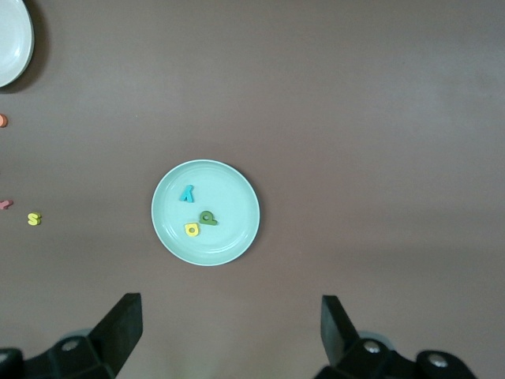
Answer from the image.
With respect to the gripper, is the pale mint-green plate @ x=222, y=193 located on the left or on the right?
Left.
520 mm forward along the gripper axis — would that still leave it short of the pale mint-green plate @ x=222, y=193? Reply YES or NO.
NO.
